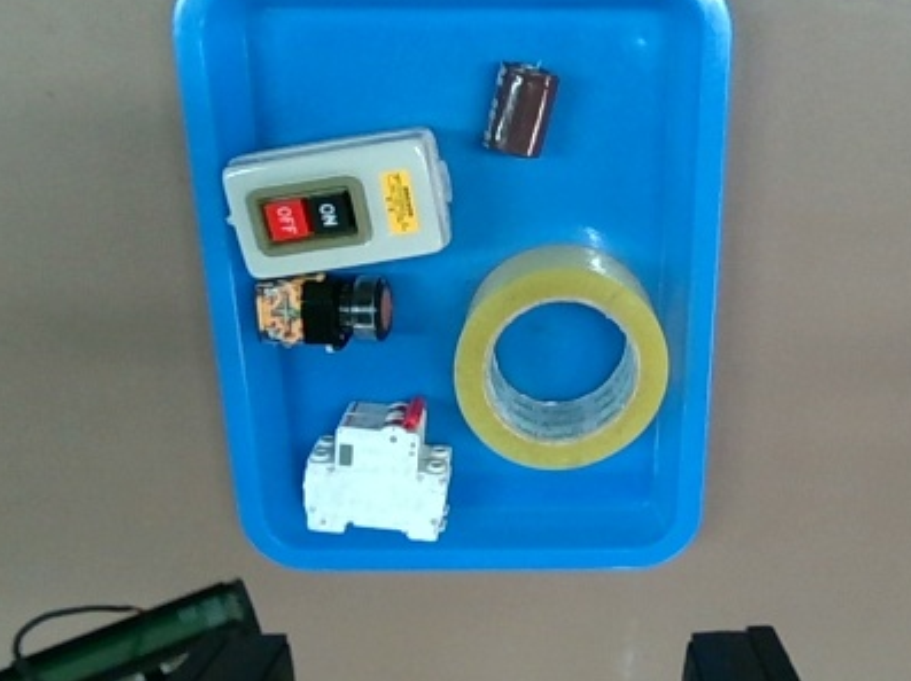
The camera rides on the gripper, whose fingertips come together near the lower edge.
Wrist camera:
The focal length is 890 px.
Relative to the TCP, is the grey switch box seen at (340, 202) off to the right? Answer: no
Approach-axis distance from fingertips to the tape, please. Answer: 346 millimetres
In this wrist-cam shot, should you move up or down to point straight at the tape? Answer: up
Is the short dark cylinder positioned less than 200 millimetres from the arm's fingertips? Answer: no
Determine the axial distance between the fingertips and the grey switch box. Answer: 265 millimetres
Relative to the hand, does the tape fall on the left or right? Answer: right
